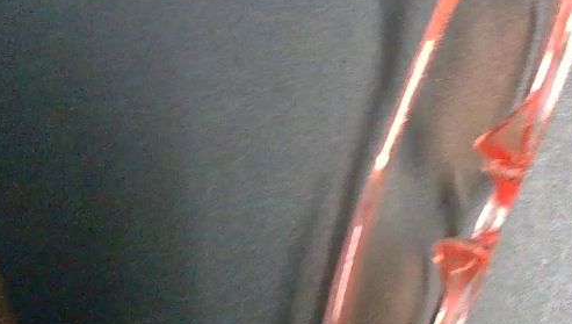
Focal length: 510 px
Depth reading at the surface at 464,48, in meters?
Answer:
0.128 m.
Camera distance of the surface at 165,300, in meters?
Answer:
0.132 m.
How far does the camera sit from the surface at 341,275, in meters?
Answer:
0.126 m.
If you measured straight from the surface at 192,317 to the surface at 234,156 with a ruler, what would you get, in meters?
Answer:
0.043 m.
